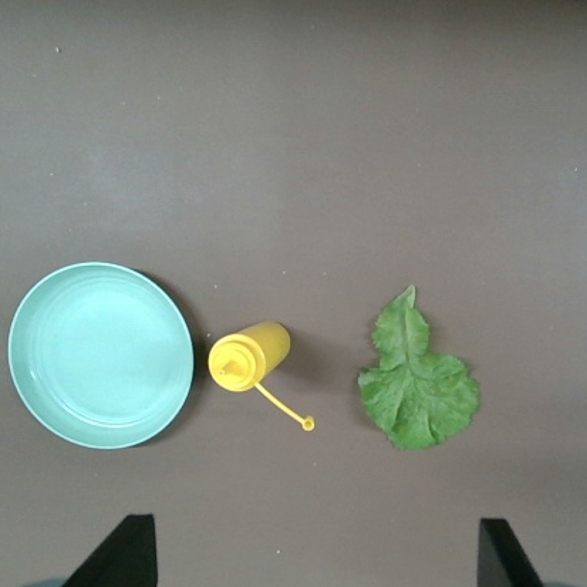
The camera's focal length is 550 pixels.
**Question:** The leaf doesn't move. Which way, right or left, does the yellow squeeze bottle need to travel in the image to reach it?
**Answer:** right

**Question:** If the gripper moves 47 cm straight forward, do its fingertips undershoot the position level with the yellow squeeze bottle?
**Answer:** nope

